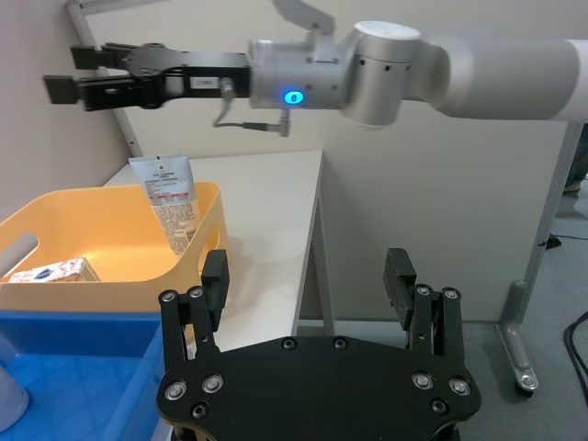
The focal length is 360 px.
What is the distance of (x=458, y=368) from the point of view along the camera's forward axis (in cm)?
10.9

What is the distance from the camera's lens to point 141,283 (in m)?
0.357

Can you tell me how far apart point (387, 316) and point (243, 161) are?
0.680 metres

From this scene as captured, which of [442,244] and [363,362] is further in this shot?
[442,244]

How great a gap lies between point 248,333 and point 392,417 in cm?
36.0

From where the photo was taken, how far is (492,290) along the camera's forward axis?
1.050 metres

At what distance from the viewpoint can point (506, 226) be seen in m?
0.915

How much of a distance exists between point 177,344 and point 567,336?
1458 millimetres

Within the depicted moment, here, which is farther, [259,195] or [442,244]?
[442,244]

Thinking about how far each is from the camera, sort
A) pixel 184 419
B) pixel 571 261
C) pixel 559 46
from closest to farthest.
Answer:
pixel 184 419
pixel 559 46
pixel 571 261

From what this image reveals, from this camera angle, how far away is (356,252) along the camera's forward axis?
3.329 ft

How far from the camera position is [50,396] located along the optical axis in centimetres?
40.4

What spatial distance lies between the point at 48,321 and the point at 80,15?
0.621 m

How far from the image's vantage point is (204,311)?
5.67 inches

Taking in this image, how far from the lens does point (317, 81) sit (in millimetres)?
305

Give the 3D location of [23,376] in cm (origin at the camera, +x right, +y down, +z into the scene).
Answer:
(-32.6, 18.8, 43.2)

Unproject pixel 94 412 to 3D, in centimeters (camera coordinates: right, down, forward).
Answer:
(-21.4, 20.5, 38.3)

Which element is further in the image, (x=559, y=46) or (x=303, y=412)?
(x=559, y=46)

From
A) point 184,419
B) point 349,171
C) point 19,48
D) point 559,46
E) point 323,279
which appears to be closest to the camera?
point 184,419

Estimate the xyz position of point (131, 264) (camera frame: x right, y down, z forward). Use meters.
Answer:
(-0.231, 0.061, 0.514)

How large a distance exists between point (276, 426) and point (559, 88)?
383 millimetres

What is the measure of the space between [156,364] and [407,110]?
680 millimetres

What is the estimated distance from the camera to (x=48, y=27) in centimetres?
66.3
